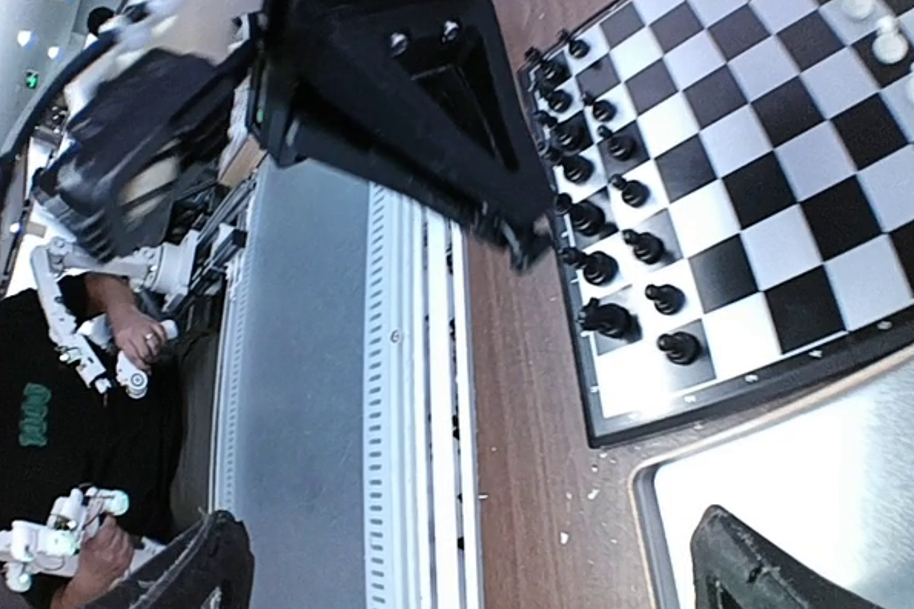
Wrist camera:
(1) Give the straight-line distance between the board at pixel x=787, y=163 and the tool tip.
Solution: 8.7 inches
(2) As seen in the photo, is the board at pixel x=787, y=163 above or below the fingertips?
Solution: above
